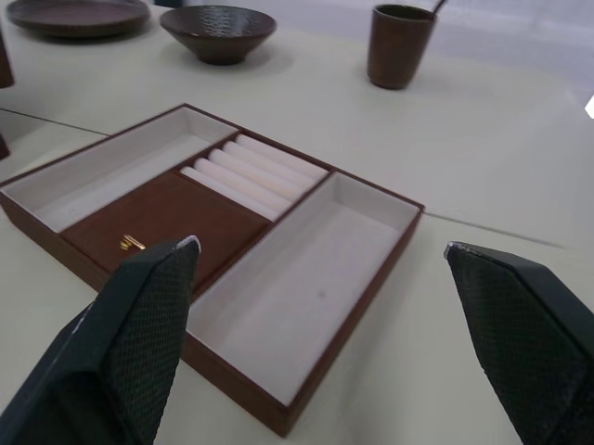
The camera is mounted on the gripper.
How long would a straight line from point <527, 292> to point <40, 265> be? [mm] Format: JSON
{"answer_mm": 246}

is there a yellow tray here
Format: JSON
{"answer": false}

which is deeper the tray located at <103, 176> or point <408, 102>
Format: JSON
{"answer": "point <408, 102>"}

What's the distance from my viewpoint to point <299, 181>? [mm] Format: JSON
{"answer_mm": 254}

